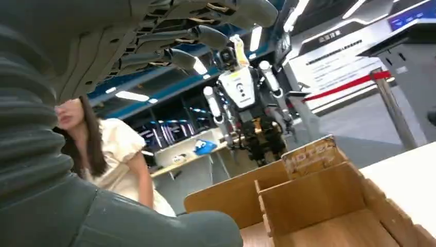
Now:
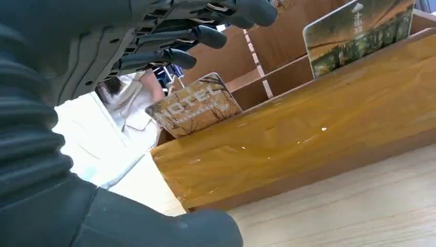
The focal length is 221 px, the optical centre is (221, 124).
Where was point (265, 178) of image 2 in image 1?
out of view
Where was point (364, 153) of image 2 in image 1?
out of view
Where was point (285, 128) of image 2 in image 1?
out of view
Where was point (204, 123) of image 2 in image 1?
out of view
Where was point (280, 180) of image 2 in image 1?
out of view
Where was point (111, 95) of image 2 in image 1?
[95, 178]
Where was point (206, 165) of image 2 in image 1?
out of view
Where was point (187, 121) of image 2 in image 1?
out of view
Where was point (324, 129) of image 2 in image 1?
out of view
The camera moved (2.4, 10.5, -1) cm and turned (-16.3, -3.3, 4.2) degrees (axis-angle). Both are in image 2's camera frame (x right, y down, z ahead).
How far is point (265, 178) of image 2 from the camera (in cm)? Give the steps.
In image 1: out of view, so can't triangulate
Depth by eye ~ 16.4 cm
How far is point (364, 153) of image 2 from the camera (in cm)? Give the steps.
In image 1: out of view, so can't triangulate
Depth by eye ~ 14.6 cm
